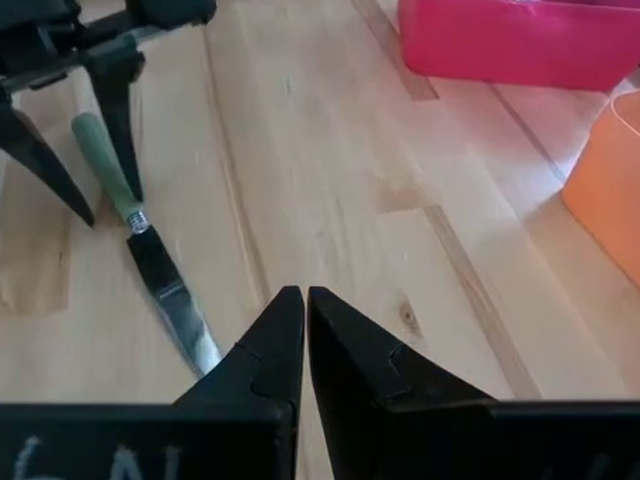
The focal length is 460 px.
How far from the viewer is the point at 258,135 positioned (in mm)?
310

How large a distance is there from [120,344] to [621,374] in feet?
0.806

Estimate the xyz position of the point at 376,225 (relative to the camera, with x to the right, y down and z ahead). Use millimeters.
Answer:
(33, -9, 277)

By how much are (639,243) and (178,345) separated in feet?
0.807

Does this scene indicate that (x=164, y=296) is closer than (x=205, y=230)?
Yes

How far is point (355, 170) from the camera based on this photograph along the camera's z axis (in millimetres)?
301

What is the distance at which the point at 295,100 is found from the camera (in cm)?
33.5

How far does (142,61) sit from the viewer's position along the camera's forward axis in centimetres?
22.2

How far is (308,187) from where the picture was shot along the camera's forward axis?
0.288m

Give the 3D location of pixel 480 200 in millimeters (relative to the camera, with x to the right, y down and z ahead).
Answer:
(99, -25, 298)

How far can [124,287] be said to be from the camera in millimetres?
232

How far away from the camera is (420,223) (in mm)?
282

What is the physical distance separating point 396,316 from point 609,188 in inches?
5.43

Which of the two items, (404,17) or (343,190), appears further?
(404,17)

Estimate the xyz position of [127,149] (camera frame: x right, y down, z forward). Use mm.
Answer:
(-104, -49, 237)

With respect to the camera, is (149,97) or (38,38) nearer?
(38,38)

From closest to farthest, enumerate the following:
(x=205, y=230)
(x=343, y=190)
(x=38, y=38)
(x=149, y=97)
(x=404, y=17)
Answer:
(x=38, y=38) → (x=205, y=230) → (x=343, y=190) → (x=149, y=97) → (x=404, y=17)

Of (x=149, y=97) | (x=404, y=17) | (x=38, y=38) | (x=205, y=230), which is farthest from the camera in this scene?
(x=404, y=17)

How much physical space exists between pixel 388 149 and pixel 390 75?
8.5 centimetres

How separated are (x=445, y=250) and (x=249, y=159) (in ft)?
0.437

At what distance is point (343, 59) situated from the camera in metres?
0.371

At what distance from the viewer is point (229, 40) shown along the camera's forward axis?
0.372m

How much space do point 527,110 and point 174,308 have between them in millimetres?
292
